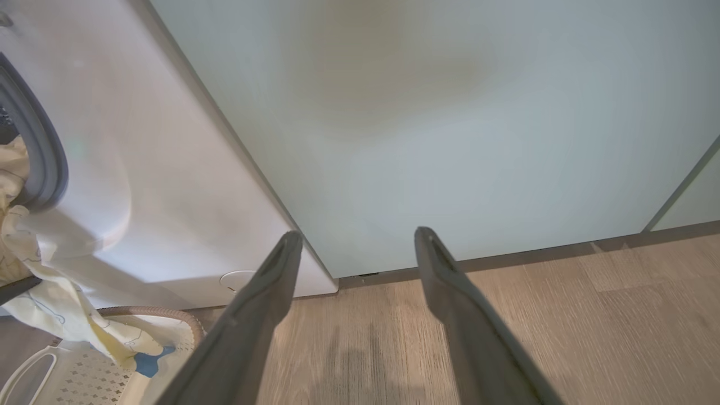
> Is the surface at (664, 115) at a shallower depth than the surface at (116, 234)? Reply YES or NO.
YES
> Compute the depth of the pale green cabinet near (450, 112) in camera coordinates. Report lengths in millimeters.
about 207 millimetres
> What's the as-the-crow-flies distance from the pale green cabinet near (450, 112) to the surface at (466, 183) in millimeters?
about 84 millimetres
> Estimate how far from the lens the surface at (466, 183) is. Report lengths in millimeters.
about 266 millimetres
> Is the surface at (442, 268) more remote from the camera than the surface at (243, 227)? Reply YES or NO.
NO
> Can you tell how far the surface at (112, 31) is from the camera in millimeters?
about 157 millimetres
> How far does the surface at (340, 302) lie from the point of view of this shot in millimeters?
about 471 millimetres
